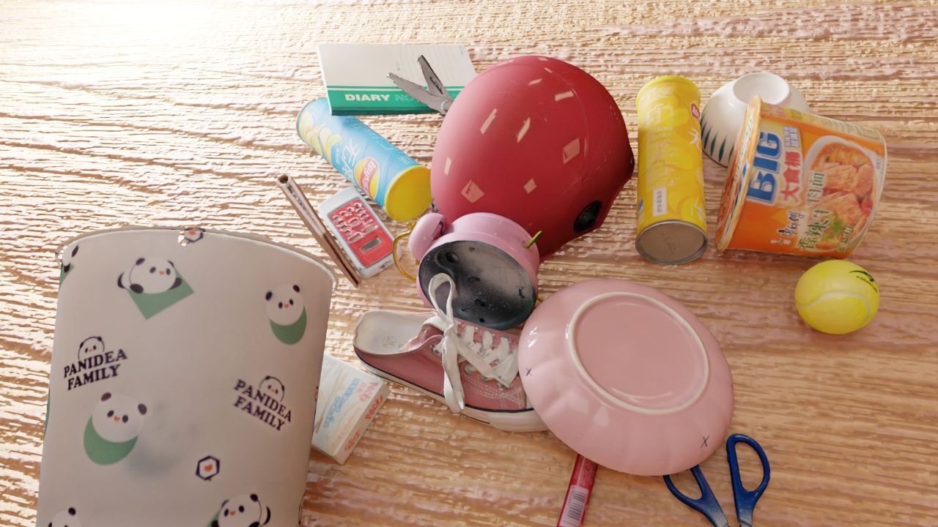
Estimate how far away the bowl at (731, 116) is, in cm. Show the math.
Edges: (703, 152), (797, 89)
True size ≈ 12.4 cm
Apparent size = √((797 − 703)² + (152 − 89)²) = 113 px
Focal length ≈ 670 px
Depth = focal length × true size ÷ apparent size = 670 × 12.4 ÷ 113 = 73.5 cm
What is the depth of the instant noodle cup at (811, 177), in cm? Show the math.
Edges: (823, 116), (785, 254)
True size ≈ 13.4 cm
Apparent size = √((823 − 785)² + (254 − 116)²) = 143 px
Depth = focal length × true size ÷ apparent size = 670 × 13.4 ÷ 143 = 62.8 cm
